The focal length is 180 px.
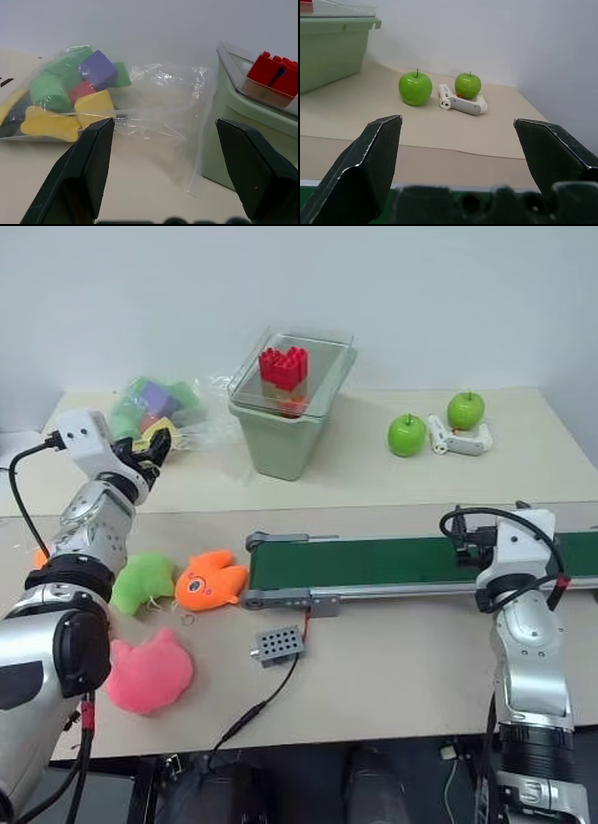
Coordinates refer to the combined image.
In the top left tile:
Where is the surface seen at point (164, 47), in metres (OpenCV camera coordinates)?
(0.036, -0.154, 0.439)

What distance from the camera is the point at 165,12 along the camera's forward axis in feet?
1.31

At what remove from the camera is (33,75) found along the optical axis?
10.21 inches

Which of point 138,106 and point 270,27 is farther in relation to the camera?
point 270,27

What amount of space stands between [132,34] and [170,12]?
9.6 cm

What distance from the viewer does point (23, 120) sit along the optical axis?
0.22m

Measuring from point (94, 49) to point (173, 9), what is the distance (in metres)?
0.21

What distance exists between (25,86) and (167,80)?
260 mm

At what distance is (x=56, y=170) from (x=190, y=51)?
0.44 meters

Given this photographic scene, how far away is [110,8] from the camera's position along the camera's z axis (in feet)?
1.27

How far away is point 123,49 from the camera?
434mm

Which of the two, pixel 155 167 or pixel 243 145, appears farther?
pixel 155 167

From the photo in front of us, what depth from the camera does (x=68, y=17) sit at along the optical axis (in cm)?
39.2

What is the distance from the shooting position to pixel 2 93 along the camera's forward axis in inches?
12.15

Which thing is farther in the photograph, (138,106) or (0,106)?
(138,106)

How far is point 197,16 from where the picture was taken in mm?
409

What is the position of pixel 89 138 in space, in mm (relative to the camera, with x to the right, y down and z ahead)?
(-24, 10, 74)
